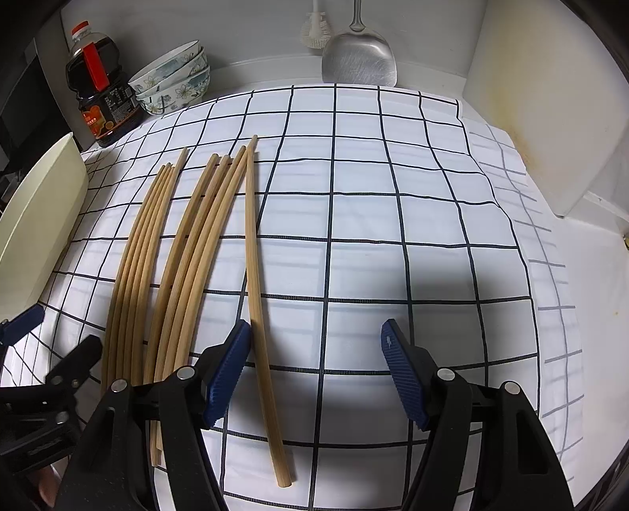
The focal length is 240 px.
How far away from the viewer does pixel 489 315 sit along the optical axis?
0.117 m

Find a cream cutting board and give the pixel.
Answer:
[553,97]

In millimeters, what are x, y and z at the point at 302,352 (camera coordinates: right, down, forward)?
(-6, 49, 117)

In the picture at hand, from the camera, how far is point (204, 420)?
0.058m

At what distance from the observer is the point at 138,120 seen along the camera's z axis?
289 millimetres

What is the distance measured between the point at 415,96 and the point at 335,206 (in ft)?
0.593

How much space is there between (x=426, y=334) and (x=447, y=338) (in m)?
0.013

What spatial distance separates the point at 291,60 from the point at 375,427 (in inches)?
17.15

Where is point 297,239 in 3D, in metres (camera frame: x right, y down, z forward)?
(-0.010, -0.010, 0.151)

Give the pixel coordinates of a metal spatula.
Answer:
(358, 58)

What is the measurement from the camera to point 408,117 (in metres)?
0.212

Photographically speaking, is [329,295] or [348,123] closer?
[329,295]

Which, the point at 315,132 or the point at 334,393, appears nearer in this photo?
the point at 334,393

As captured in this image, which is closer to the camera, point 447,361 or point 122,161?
point 447,361

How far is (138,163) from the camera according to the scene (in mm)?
216

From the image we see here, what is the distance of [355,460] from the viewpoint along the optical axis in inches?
3.38

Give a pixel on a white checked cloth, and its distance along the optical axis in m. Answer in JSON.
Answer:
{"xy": [394, 220], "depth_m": 0.155}

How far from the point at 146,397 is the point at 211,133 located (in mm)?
248

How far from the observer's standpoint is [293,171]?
18.4cm

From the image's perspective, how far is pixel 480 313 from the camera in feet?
0.390
